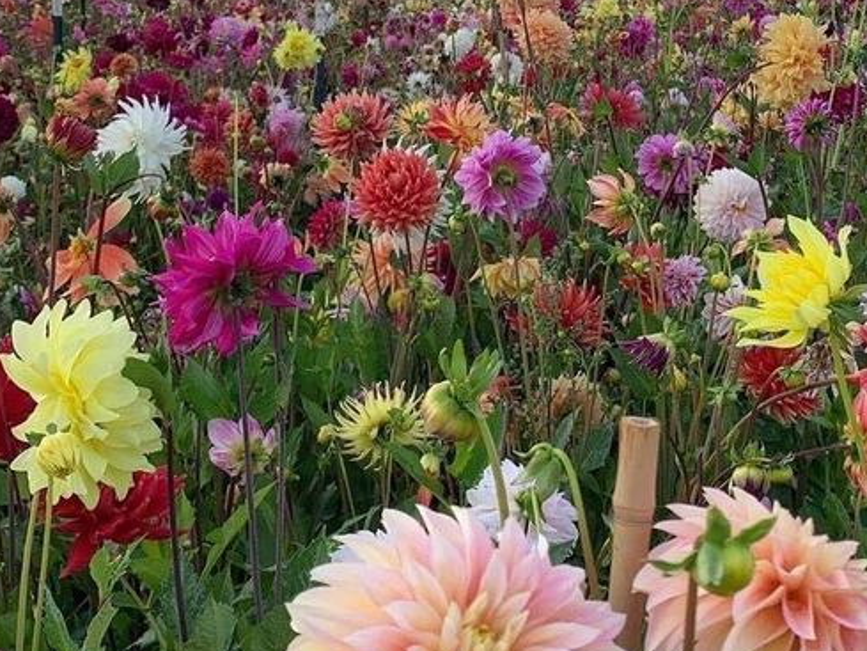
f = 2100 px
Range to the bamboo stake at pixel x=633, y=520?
The camera is 4.4 feet from the bamboo stake at pixel x=633, y=520.
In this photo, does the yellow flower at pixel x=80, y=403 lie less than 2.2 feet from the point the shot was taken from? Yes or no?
No.
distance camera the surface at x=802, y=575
Roughly 4.1 feet.
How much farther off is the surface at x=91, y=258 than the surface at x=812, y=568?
By about 4.4 feet.
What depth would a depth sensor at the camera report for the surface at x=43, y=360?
Roughly 5.1 feet from the viewpoint.
